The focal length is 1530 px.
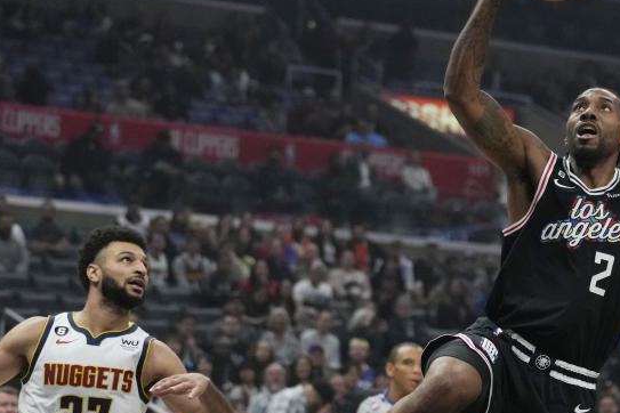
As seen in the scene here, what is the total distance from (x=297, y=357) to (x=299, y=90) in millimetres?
11091

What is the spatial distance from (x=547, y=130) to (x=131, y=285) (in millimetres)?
21443

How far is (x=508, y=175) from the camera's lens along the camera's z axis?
5919mm

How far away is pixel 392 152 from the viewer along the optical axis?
22.3 metres

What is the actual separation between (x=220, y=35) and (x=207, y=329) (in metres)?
10.9

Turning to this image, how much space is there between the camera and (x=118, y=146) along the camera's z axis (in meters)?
20.6

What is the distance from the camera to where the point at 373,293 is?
1809 centimetres

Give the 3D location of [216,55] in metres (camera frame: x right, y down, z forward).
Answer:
(-1.52, -2.46, 24.91)

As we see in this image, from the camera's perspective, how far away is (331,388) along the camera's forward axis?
13844 mm

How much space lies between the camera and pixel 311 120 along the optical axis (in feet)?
75.9

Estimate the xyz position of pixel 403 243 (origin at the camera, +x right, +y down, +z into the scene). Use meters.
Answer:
(1.27, 0.50, 20.73)

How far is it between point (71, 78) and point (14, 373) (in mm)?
17373

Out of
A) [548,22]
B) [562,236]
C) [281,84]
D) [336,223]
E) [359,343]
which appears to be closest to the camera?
[562,236]

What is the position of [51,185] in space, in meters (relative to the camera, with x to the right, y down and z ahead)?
(-3.24, -0.27, 19.20)

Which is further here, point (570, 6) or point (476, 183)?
point (570, 6)

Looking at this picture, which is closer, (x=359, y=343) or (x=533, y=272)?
(x=533, y=272)

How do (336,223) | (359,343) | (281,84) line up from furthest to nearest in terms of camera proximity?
(281,84) → (336,223) → (359,343)

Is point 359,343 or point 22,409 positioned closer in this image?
point 22,409

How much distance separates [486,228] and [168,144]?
4795 mm

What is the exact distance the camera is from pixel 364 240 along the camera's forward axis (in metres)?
18.9

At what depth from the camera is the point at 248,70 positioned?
25440 mm

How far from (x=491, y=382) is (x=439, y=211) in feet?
52.0

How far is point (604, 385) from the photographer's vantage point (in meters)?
16.4
